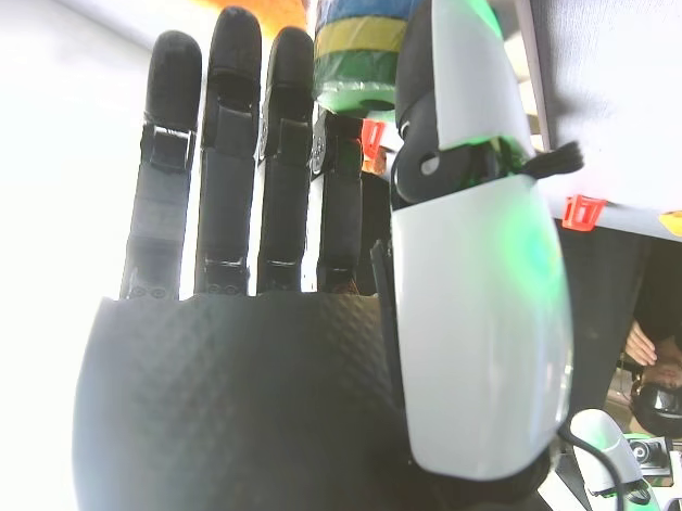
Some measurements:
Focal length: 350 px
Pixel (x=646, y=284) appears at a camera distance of 0.94 meters.
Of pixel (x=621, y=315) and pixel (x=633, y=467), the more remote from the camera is pixel (x=621, y=315).
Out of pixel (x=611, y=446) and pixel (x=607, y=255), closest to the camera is pixel (x=611, y=446).
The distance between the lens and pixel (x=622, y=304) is 0.90 meters.
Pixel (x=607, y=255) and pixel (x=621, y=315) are 0.17 meters apart.
